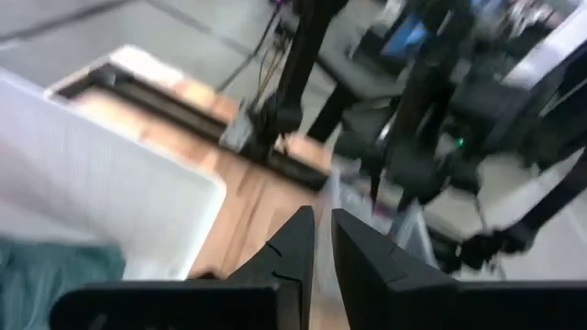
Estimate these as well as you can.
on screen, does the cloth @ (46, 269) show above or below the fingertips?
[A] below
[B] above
A
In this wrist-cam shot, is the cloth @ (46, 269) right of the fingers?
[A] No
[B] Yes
A
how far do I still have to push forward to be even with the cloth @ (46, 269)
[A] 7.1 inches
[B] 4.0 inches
A
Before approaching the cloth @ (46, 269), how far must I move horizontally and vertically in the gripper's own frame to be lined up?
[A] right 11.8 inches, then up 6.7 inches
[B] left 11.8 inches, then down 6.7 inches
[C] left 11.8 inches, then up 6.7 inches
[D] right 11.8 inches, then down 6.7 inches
B
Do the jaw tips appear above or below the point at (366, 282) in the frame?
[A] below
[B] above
B
